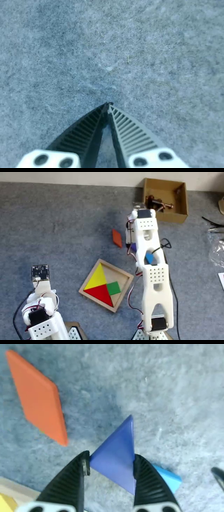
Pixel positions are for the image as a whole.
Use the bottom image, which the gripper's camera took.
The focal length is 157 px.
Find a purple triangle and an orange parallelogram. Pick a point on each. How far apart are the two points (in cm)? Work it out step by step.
Purple triangle: pixel (117, 456), depth ≈ 11.2 cm
Orange parallelogram: pixel (38, 397), depth ≈ 11.1 cm
Gap in the image plane ≈ 6.9 cm
Depth gap = 11.2 - 11.1 = 0.1 cm
Distance = √(gap in the image plane² + depth gap²) = √(6.9² + 0.1²) = 6.9 cm
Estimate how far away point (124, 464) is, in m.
0.114
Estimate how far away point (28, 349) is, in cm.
10.7
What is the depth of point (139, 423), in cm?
12.7
